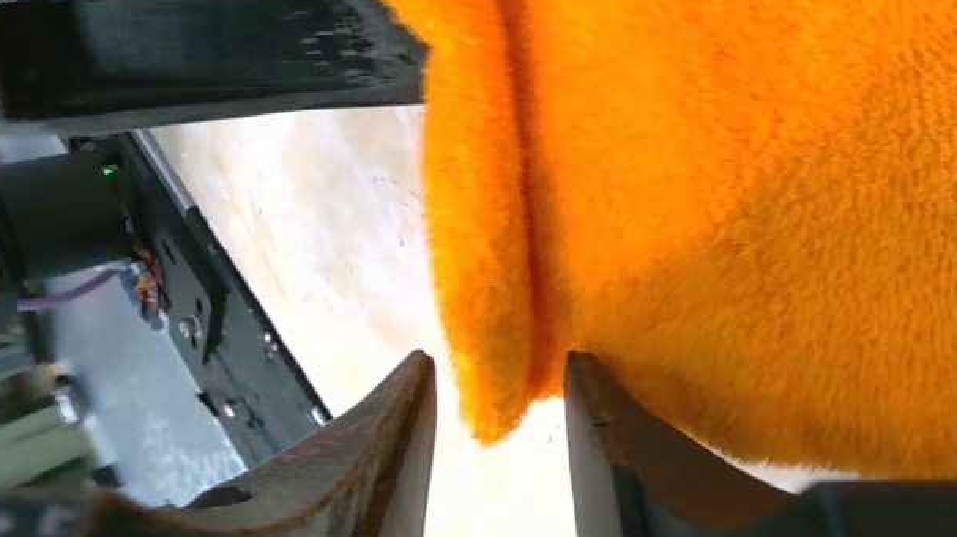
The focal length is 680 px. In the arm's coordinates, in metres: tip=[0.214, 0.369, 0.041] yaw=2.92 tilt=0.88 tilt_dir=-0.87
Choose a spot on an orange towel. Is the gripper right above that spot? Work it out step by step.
Orange towel: pixel (808, 131)
Spot straight below the gripper: (506, 361)
Error right in the image ≈ 0.054 m
Error up in the image ≈ 0.057 m
Image right, in the arm's axes = (cos(yaw), sin(yaw)) = (cos(2.92), sin(2.92)) = (-0.976, 0.220)
Image up, in the arm's axes = (-sin(yaw), cos(yaw)) = (-0.220, -0.976)
Move = error right × image right + error up × image up = 0.054 × (-0.976, 0.220) + 0.057 × (-0.220, -0.976) = (-0.065, -0.044) m
Target = tip + move = (0.214, 0.369) + (-0.065, -0.044) = (0.149, 0.325) m
Length of the move = √((-0.065)² + (-0.044)²) = 0.078 m
Lined up (within 0.02 m)? 0.078 ≥ 0.02, so no
